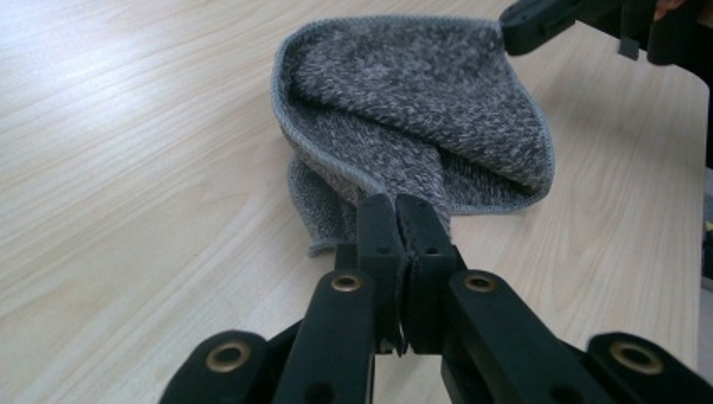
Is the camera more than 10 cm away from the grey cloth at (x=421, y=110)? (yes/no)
Yes
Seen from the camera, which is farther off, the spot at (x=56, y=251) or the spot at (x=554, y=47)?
The spot at (x=554, y=47)
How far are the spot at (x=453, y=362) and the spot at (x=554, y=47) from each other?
39.5 cm
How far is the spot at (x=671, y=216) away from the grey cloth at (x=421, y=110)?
20.0 cm
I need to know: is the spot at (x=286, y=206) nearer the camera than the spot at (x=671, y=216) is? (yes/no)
Yes
